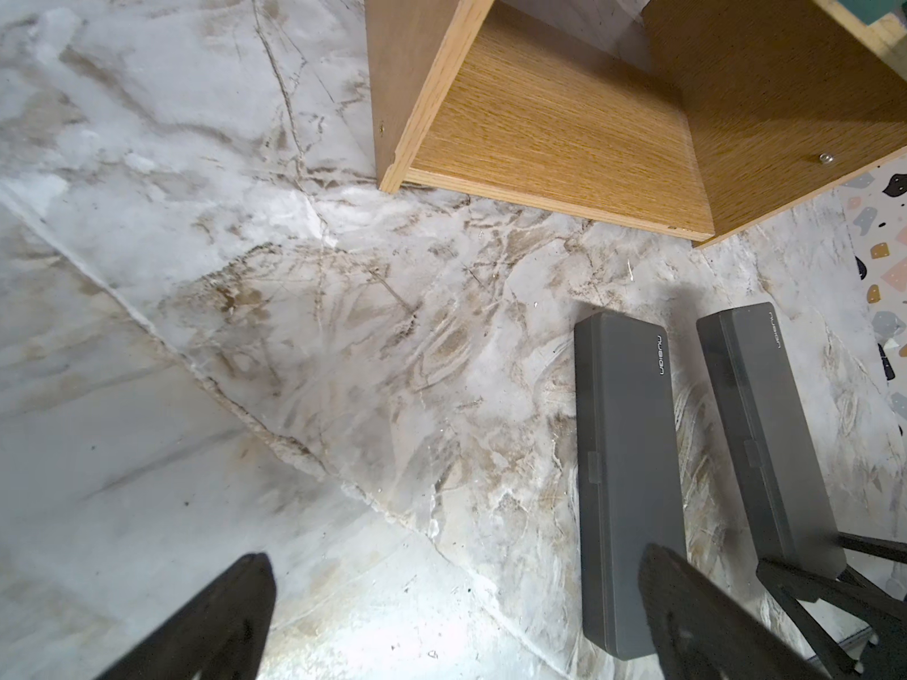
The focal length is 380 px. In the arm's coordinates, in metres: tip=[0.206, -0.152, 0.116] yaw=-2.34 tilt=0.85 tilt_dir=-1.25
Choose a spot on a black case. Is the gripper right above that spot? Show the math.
Black case: pixel (628, 457)
Going straight down, the gripper lands at: (354, 516)
Offset right in the picture ≈ 0.166 m
Offset up in the picture ≈ 0.027 m
Picture right, in the arm's axes = (cos(yaw), sin(yaw)) = (cos(-2.34), sin(-2.34)) = (-0.696, -0.718)
Picture up, in the arm's axes = (-sin(yaw), cos(yaw)) = (0.718, -0.696)
Move = offset right * picture right + offset up * picture up = 0.166 * (-0.696, -0.718) + 0.027 * (0.718, -0.696) = (-0.096, -0.138) m
Goal = tip + move = (0.206, -0.152) + (-0.096, -0.138) = (0.110, -0.290) m
Length of the move = sqrt((-0.096)^2 + (-0.138)^2) = 0.168 m
Lined up (within 0.02 m)? 0.168 >= 0.02, so no
